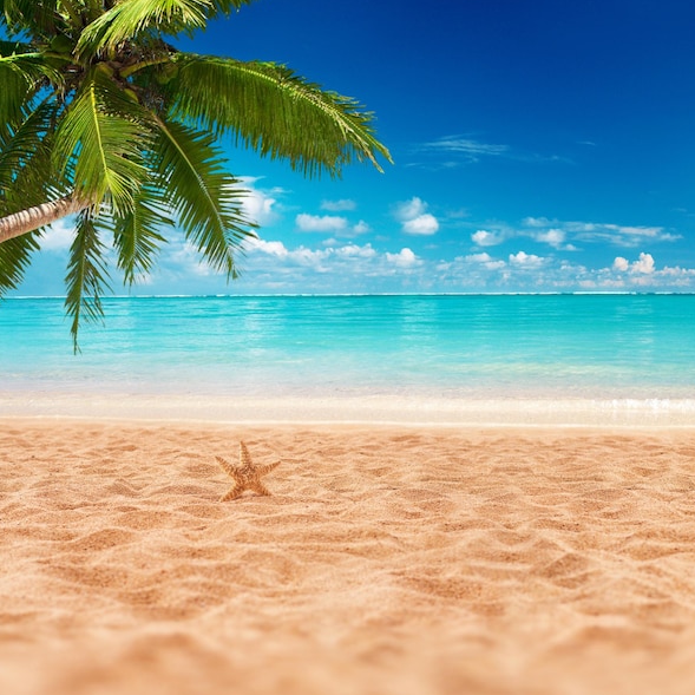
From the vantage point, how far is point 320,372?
15.1 m

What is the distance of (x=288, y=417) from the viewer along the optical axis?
962cm

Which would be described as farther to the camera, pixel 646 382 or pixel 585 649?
pixel 646 382

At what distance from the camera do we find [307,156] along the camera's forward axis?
706 cm

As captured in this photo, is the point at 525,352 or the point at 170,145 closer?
the point at 170,145

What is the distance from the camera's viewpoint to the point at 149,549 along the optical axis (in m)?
3.35

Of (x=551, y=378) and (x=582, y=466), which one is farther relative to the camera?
(x=551, y=378)

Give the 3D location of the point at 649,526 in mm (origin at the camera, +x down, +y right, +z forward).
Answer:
(1032, 1738, 3724)

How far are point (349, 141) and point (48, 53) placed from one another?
3209 mm

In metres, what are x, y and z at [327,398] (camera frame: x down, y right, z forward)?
(0.93, -0.37, 11.78)

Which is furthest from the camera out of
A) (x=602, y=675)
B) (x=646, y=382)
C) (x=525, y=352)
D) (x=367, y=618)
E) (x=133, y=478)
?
(x=525, y=352)

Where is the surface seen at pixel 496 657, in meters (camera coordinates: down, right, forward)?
(1.04, 0.50, 2.17)

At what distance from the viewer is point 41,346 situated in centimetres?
2036

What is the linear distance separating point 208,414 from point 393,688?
8352mm

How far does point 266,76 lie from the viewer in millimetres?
6373

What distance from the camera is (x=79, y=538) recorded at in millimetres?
3523

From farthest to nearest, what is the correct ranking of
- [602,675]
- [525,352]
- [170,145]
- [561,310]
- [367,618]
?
1. [561,310]
2. [525,352]
3. [170,145]
4. [367,618]
5. [602,675]

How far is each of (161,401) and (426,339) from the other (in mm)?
13100

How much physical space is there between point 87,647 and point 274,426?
6.44 meters

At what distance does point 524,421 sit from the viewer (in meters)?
8.98

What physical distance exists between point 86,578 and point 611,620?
7.38 ft

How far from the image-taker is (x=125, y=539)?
11.7 feet

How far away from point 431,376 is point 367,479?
899cm
